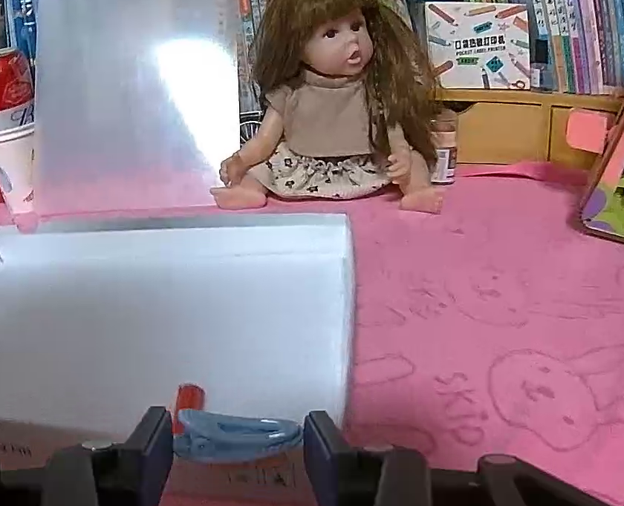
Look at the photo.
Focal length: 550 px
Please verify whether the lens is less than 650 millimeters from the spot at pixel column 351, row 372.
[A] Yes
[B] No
A
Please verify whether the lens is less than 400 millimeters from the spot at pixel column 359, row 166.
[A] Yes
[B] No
B
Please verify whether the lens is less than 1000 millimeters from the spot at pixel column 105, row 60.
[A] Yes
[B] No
A
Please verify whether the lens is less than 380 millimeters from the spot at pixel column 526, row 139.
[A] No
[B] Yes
A
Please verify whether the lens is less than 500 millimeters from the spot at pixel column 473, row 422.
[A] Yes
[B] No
A
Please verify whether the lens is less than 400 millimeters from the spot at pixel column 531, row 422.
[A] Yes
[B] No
A
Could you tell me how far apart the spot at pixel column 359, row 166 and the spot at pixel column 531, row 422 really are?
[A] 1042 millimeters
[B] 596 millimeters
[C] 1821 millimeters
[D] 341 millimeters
D
